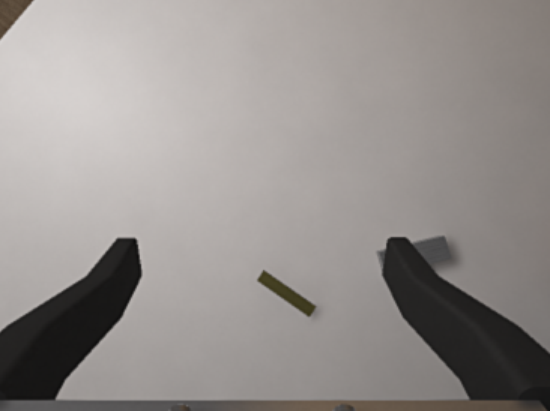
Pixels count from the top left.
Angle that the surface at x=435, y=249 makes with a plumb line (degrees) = 90
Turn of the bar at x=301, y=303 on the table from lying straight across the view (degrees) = 34
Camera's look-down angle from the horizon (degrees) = 87
